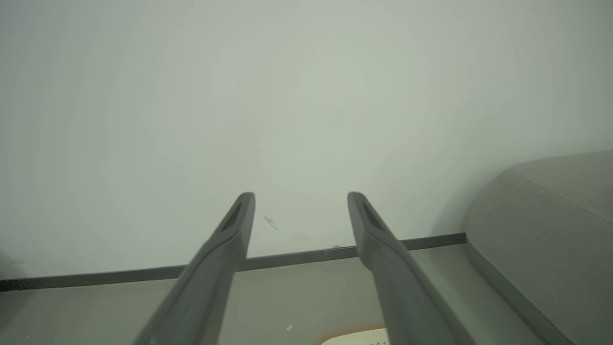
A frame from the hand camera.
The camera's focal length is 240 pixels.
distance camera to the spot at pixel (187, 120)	19.3in
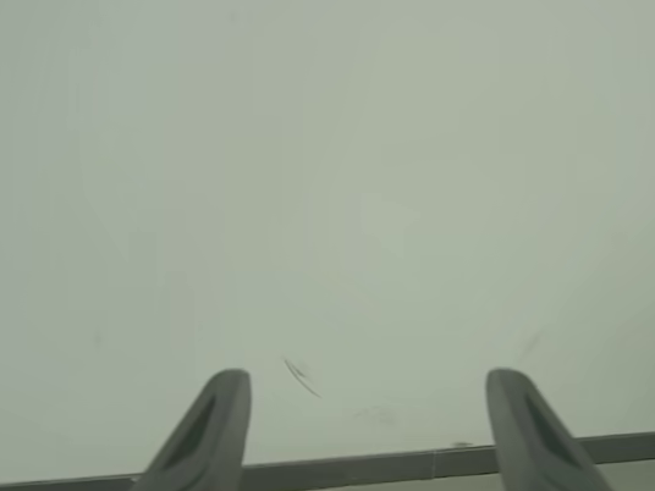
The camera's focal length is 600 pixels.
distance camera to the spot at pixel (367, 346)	25.0in
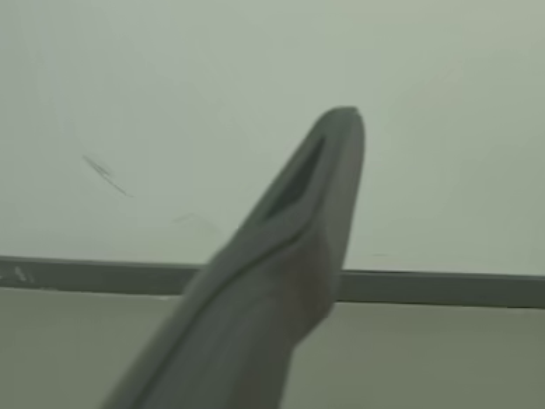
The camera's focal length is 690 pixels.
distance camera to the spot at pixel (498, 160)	23.7in
